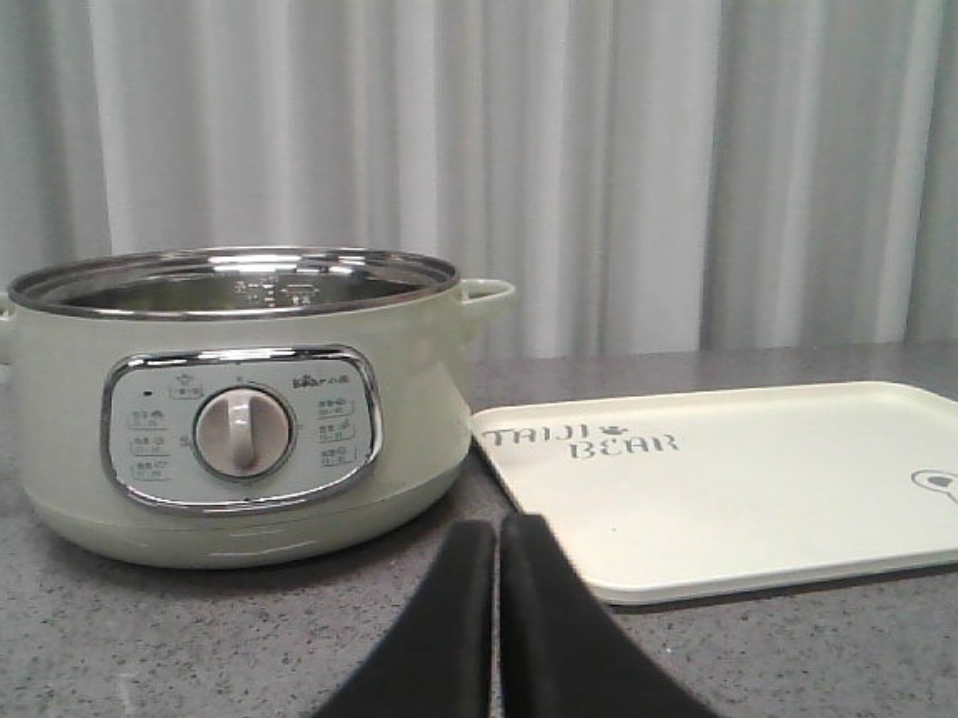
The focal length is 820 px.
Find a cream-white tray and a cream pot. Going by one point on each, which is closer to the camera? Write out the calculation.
Cream-white tray: at (703, 492), depth ~ 49.1 cm
Cream pot: at (230, 407), depth ~ 34.9 cm
Depths: 34.9 < 49.1
Closer: cream pot
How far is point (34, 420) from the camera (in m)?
0.390
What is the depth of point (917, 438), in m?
0.581
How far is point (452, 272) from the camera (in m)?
0.493
